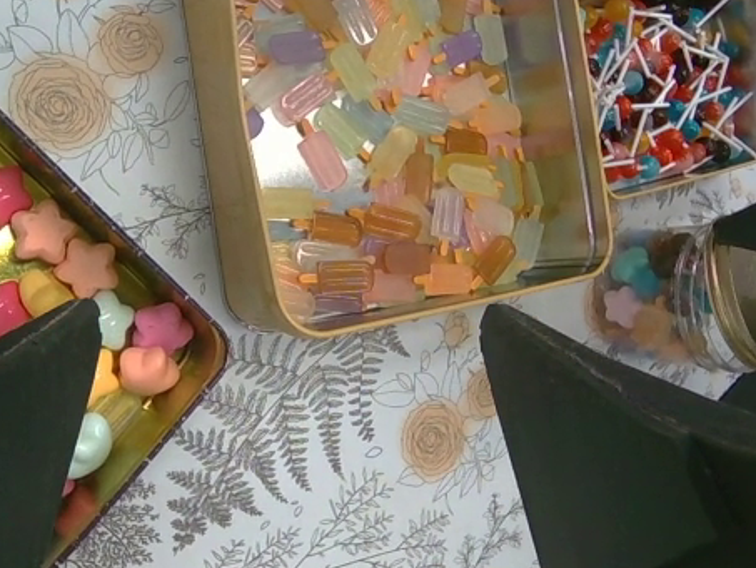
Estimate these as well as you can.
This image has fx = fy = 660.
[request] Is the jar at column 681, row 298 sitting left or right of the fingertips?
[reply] Right!
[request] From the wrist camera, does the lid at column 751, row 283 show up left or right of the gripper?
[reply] Easy: right.
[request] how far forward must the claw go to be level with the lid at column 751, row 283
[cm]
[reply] 12.0 cm from the fingertips.
